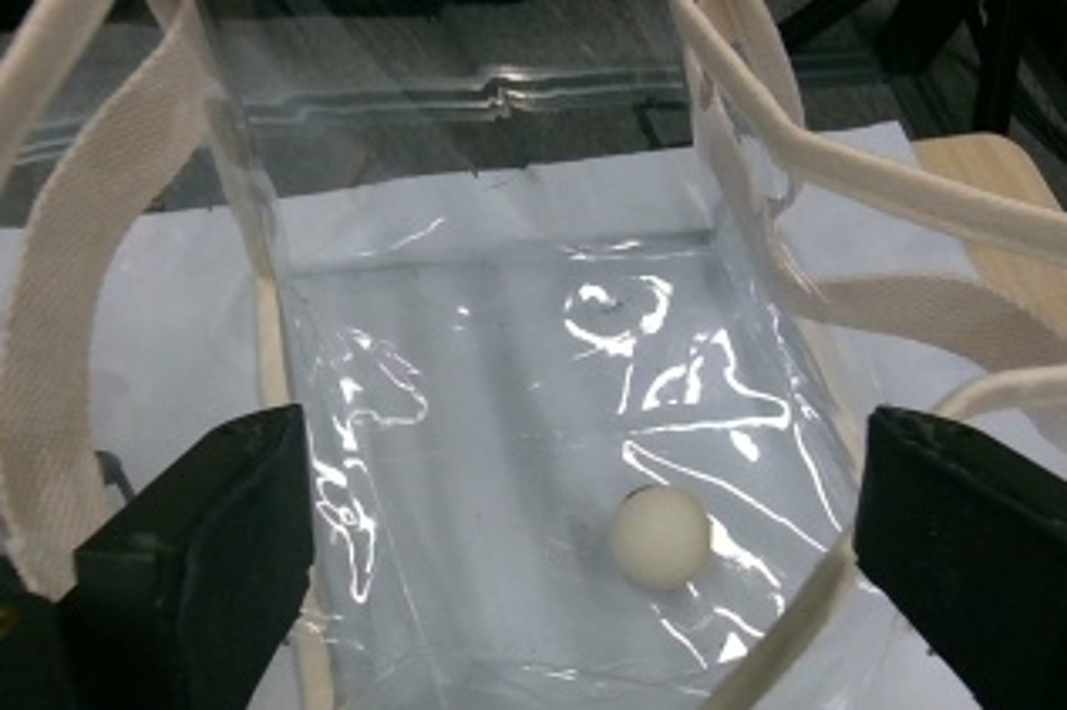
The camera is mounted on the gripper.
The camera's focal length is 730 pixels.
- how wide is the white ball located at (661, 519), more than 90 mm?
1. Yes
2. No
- 2.
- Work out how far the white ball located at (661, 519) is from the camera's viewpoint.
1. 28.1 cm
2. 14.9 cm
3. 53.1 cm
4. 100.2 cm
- 1.
